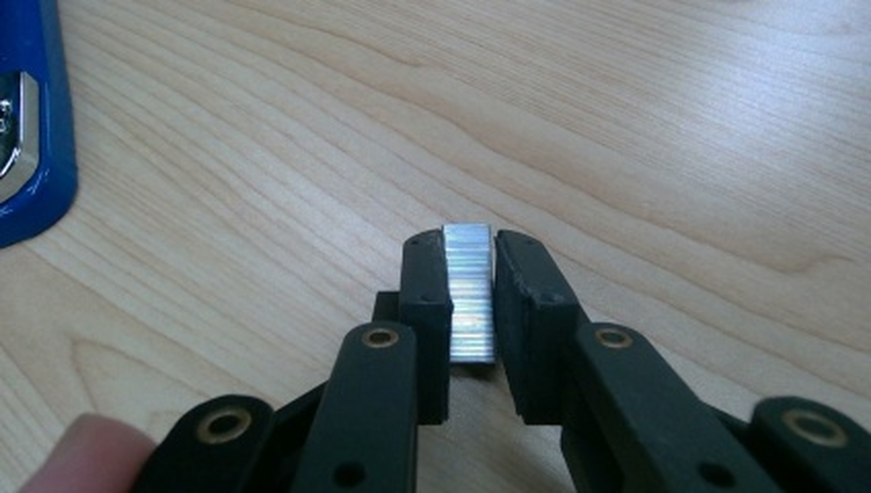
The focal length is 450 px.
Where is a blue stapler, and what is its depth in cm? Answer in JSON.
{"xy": [38, 153], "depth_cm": 12.7}
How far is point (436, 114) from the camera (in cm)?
14.4
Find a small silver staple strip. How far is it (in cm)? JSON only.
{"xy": [467, 237], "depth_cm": 9.6}
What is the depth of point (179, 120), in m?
0.147
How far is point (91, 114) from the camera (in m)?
0.150
